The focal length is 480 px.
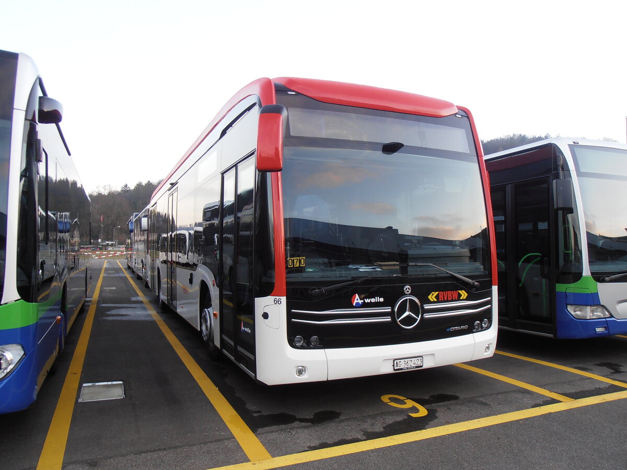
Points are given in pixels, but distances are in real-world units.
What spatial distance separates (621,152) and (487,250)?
3383 millimetres

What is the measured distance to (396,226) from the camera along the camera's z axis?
461 cm

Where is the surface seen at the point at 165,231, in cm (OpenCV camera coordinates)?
(-324, -7, 1052)

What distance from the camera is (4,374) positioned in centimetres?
348

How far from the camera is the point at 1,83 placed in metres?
3.72

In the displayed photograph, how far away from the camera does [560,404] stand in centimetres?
474

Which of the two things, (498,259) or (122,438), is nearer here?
(122,438)

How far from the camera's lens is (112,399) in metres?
5.08

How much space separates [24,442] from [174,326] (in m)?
5.78

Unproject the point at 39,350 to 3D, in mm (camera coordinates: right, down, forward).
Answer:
(-2313, 979, 4047)

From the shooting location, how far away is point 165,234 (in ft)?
34.3

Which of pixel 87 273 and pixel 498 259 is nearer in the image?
pixel 498 259

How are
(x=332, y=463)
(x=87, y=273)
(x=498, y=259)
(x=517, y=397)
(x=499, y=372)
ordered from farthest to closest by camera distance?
1. (x=87, y=273)
2. (x=498, y=259)
3. (x=499, y=372)
4. (x=517, y=397)
5. (x=332, y=463)

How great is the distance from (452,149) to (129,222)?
90.5 feet

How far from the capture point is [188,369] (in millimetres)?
6297

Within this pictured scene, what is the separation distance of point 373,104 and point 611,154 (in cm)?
412

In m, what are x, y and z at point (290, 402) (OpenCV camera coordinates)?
(-0.24, 1.73, 4.95)

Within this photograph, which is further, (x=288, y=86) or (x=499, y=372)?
(x=499, y=372)

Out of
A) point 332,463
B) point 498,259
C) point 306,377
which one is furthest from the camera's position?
point 498,259

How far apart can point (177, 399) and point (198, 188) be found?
3276 millimetres

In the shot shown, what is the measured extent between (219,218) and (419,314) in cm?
264

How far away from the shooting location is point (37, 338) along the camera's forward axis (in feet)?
12.8

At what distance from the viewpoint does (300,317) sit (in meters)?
4.21
